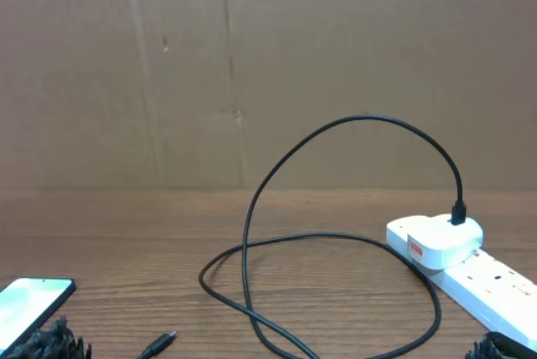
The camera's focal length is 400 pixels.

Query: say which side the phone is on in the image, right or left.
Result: left
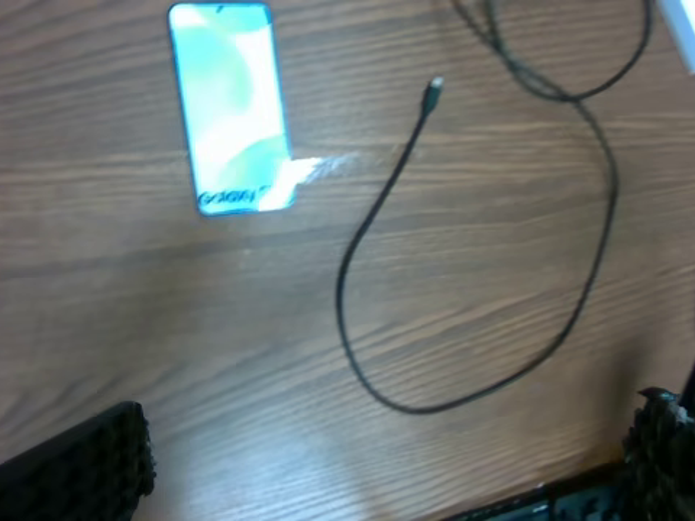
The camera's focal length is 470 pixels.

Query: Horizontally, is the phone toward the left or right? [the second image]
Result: left
